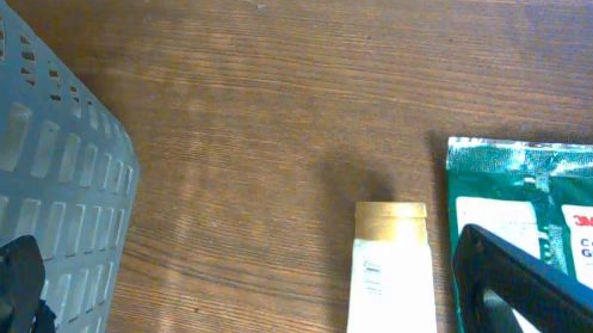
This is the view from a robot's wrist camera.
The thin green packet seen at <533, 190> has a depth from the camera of 28 cm.
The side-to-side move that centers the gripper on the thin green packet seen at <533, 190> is 21 cm right.
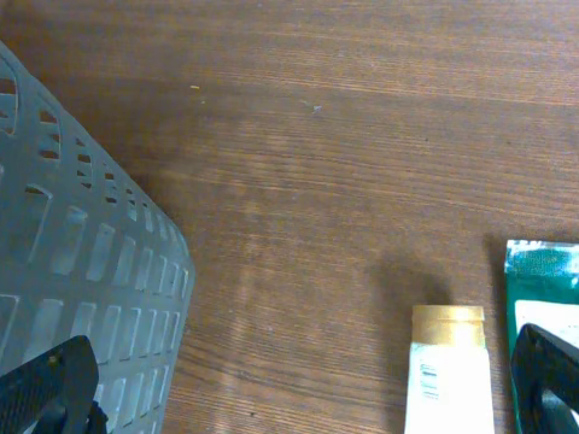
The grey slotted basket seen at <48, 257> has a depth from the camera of 15 cm.
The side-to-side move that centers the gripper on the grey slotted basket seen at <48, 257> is 9 cm left.
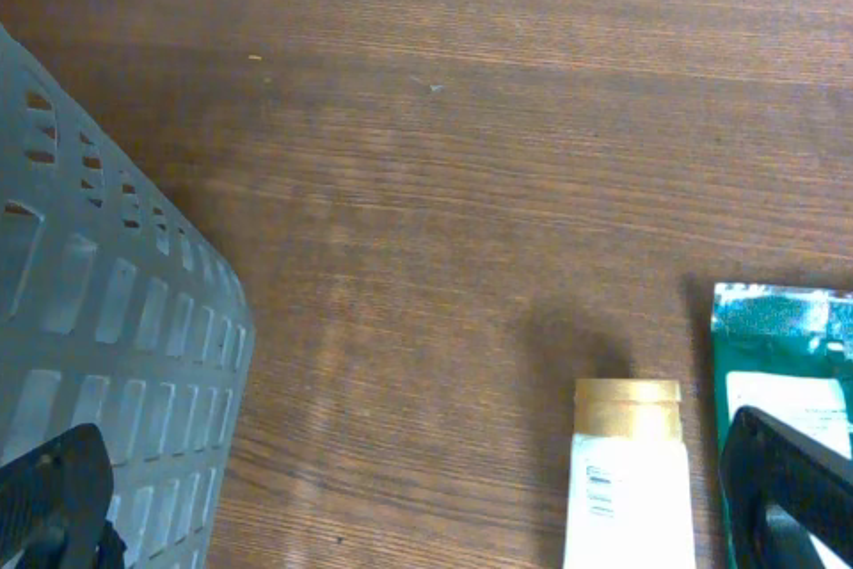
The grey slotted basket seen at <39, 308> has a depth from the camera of 15 cm.
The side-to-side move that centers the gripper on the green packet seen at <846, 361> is 22 cm right.
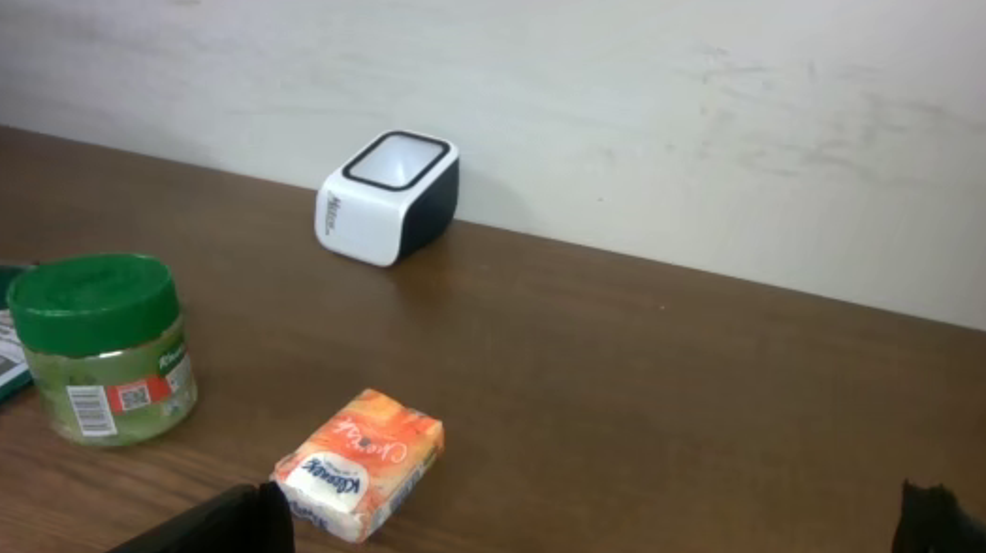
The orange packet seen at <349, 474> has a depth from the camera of 29 cm.
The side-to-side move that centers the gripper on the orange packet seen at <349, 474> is 11 cm left.
